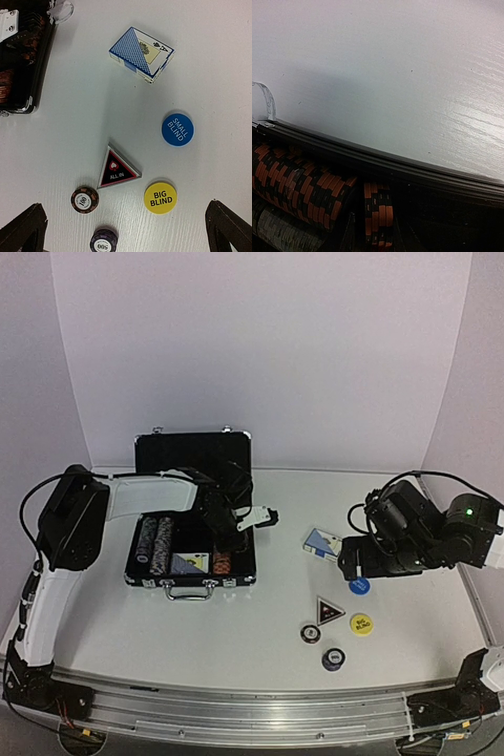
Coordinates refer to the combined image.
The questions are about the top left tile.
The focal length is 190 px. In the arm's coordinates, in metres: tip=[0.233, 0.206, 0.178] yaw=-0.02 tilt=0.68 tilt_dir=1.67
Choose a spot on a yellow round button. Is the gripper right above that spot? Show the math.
Yellow round button: at (160, 197)
Spot straight below the gripper: (137, 181)
Offset right in the image ≈ 0.035 m
Offset up in the image ≈ -0.025 m
Image right, in the arm's axes = (cos(yaw), sin(yaw)) = (cos(-0.02), sin(-0.02)) = (1.000, -0.020)
Image up, in the arm's axes = (-sin(yaw), cos(yaw)) = (0.020, 1.000)
Move = offset right × image right + offset up × image up = 0.035 × (1.000, -0.020) + (-0.025) × (0.020, 1.000) = (0.035, -0.026) m
New position = tip + move = (0.233, 0.206) + (0.035, -0.026) = (0.268, 0.180) m
Length of the move = √(0.035² + (-0.026)²) = 0.044 m
Lined up (within 0.02 m)? 0.044 ≥ 0.02, so no
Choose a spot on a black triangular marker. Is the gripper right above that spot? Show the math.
Black triangular marker: at (117, 170)
Spot straight below the gripper: (137, 181)
Offset right in the image ≈ -0.028 m
Offset up in the image ≈ 0.017 m
Image right, in the arm's axes = (cos(yaw), sin(yaw)) = (cos(-0.02), sin(-0.02)) = (1.000, -0.020)
Image up, in the arm's axes = (-sin(yaw), cos(yaw)) = (0.020, 1.000)
Move = offset right × image right + offset up × image up = -0.028 × (1.000, -0.020) + 0.017 × (0.020, 1.000) = (-0.028, 0.018) m
New position = tip + move = (0.233, 0.206) + (-0.028, 0.018) = (0.205, 0.224) m
Length of the move = √((-0.028)² + 0.018²) = 0.033 m
Lined up (within 0.02 m)? 0.033 ≥ 0.02, so no
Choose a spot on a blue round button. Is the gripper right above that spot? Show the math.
Blue round button: at (177, 129)
Spot straight below the gripper: (137, 181)
Offset right in the image ≈ 0.064 m
Offset up in the image ≈ 0.076 m
Image right, in the arm's axes = (cos(yaw), sin(yaw)) = (cos(-0.02), sin(-0.02)) = (1.000, -0.020)
Image up, in the arm's axes = (-sin(yaw), cos(yaw)) = (0.020, 1.000)
Move = offset right × image right + offset up × image up = 0.064 × (1.000, -0.020) + 0.076 × (0.020, 1.000) = (0.066, 0.075) m
New position = tip + move = (0.233, 0.206) + (0.066, 0.075) = (0.299, 0.281) m
Length of the move = √(0.066² + 0.075²) = 0.100 m
Lined up (within 0.02 m)? 0.100 ≥ 0.02, so no
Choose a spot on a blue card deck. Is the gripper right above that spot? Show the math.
Blue card deck: at (141, 53)
Spot straight below the gripper: (137, 181)
Offset right in the image ≈ 0.015 m
Offset up in the image ≈ 0.200 m
Image right, in the arm's axes = (cos(yaw), sin(yaw)) = (cos(-0.02), sin(-0.02)) = (1.000, -0.020)
Image up, in the arm's axes = (-sin(yaw), cos(yaw)) = (0.020, 1.000)
Move = offset right × image right + offset up × image up = 0.015 × (1.000, -0.020) + 0.200 × (0.020, 1.000) = (0.019, 0.200) m
New position = tip + move = (0.233, 0.206) + (0.019, 0.200) = (0.252, 0.406) m
Length of the move = √(0.019² + 0.200²) = 0.201 m
Lined up (within 0.02 m)? 0.201 ≥ 0.02, so no
